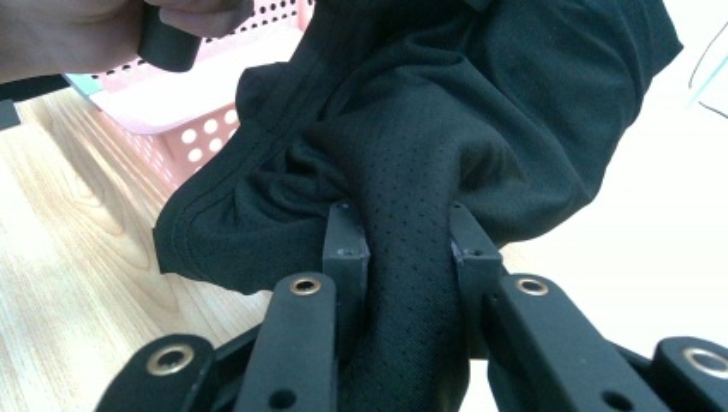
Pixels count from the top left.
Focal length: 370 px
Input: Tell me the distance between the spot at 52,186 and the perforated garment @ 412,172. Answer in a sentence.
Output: In the real scene, the spot at 52,186 and the perforated garment @ 412,172 are separated by 31.8 cm, point to point.
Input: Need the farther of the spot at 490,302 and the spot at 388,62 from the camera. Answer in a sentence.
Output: As for the spot at 490,302 and the spot at 388,62, the farther away is the spot at 388,62.
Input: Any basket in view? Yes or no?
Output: Yes.
